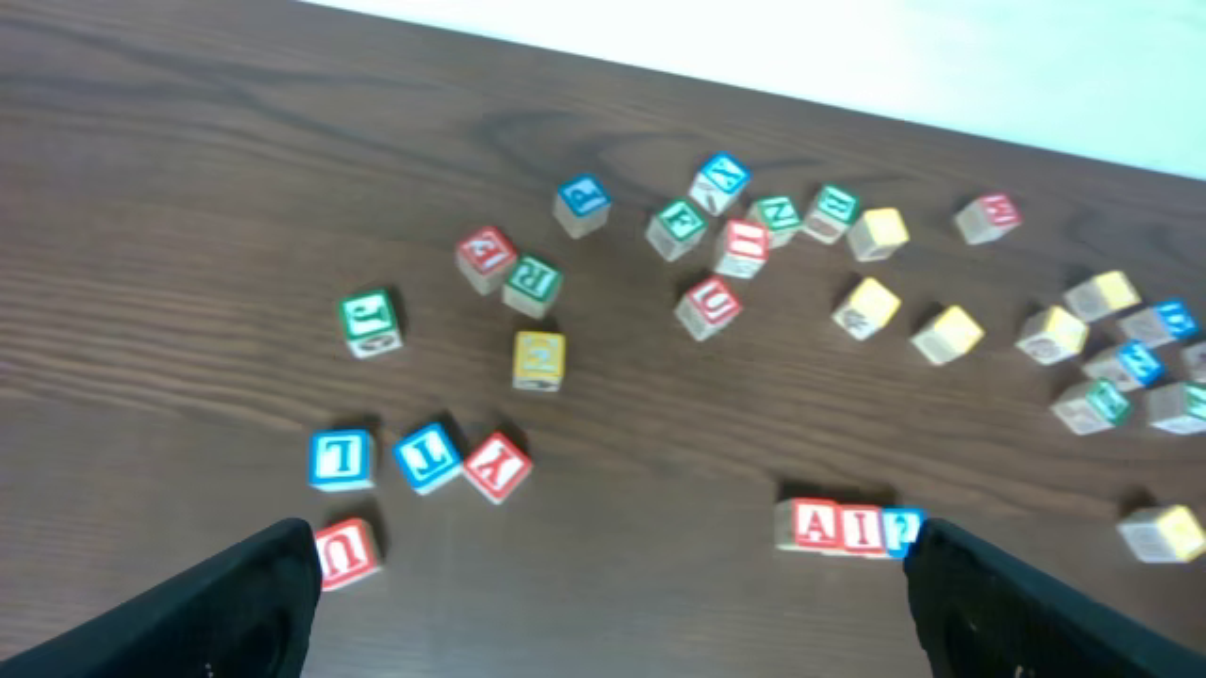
> Find the depth of the block at x=1161, y=530. Use cm. Roughly is fine.
42 centimetres.
> How far does the red-faced cube at x=500, y=464 lie from the point of view of this shot? Use cm. Roughly is fine.
36 centimetres.
> How wide does the red-faced cube at x=500, y=464 measure? Use cm. Roughly is fine.
3 centimetres.
